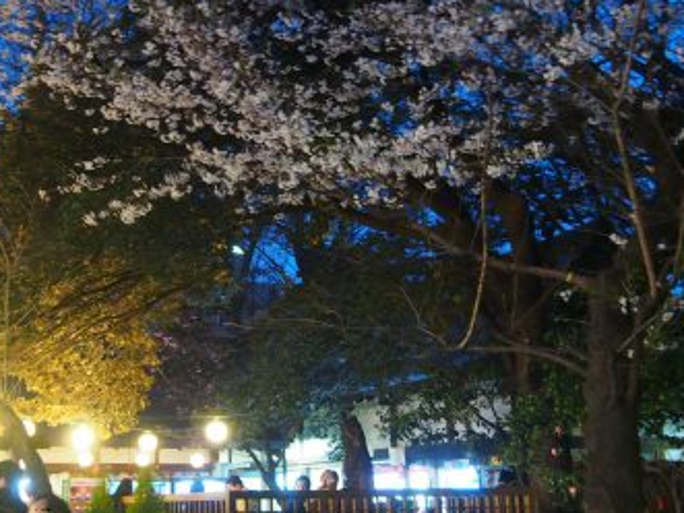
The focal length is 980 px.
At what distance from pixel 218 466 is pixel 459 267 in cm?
1114

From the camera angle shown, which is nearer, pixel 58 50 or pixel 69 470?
pixel 58 50

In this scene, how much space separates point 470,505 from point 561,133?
435cm

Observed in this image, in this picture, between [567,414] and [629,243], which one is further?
[567,414]

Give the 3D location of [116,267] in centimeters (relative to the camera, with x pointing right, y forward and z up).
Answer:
(-308, 1317, -15)

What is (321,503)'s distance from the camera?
10.7m

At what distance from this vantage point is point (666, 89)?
36.6ft

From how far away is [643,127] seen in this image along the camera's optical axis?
10587 millimetres

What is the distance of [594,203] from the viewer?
12916mm

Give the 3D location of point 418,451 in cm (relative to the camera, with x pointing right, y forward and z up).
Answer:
(160, 2113, -416)

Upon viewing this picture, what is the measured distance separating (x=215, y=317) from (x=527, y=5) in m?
13.6

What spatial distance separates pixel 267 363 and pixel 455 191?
4481mm

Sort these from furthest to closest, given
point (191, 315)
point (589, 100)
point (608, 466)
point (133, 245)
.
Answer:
point (191, 315), point (133, 245), point (589, 100), point (608, 466)

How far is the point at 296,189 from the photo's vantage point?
11496 mm

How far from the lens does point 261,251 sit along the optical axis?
20191 millimetres

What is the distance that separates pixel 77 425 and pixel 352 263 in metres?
5.30

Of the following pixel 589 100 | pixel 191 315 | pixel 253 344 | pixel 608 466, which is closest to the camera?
pixel 608 466

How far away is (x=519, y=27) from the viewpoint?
10.1m

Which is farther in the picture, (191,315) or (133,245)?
(191,315)

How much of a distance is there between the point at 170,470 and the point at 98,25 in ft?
37.6

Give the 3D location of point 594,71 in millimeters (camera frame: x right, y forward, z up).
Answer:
(2437, 9911, 1804)

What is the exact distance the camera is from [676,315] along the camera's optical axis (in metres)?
10.8

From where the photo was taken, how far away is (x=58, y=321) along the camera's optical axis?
13545 mm
